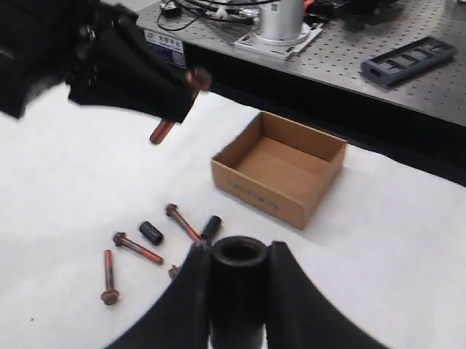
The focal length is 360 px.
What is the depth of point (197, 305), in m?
0.080
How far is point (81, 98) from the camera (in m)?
0.278
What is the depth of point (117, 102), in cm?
28.2
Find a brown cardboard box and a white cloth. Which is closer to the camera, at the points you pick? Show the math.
Brown cardboard box: pixel (280, 166), depth ≈ 51.1 cm
White cloth: pixel (381, 247), depth ≈ 42.3 cm
Depths: 42.3 < 51.1
Closer: white cloth
